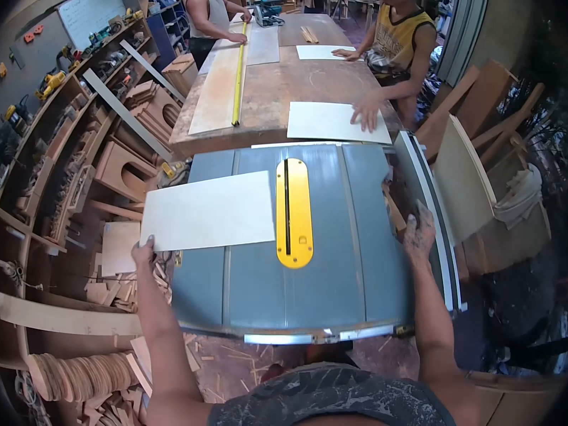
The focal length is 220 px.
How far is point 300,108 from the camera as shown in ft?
2.660

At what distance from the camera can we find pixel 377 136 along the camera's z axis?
2.375 feet

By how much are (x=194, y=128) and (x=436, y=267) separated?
0.966 metres

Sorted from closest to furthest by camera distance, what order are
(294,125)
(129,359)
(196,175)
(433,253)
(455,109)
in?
(433,253), (196,175), (294,125), (129,359), (455,109)

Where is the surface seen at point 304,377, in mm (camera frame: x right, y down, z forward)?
(37, 288, 301)

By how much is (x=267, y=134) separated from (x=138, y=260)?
23.99 inches

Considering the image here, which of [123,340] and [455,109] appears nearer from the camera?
[123,340]

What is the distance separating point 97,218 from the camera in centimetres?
131.0

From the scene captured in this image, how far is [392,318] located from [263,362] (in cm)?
104.3

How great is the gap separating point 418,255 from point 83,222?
77.93 inches

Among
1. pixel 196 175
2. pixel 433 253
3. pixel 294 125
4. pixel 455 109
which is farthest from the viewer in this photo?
pixel 455 109

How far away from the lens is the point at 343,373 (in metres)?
0.294

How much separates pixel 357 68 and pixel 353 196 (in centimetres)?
86.1

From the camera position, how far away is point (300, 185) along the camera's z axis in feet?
2.114

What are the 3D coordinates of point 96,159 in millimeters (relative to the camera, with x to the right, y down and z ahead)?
(-1472, -412, 1207)

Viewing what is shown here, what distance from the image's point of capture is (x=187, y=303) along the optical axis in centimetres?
52.9

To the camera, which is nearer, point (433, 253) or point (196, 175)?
point (433, 253)

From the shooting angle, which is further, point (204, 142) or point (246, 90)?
point (246, 90)

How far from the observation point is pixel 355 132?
734 mm

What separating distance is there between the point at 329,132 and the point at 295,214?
0.350 meters

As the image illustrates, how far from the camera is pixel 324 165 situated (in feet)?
2.207

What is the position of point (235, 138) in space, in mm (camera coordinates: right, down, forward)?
(-183, -282, 788)

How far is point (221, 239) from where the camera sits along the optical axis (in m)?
0.585
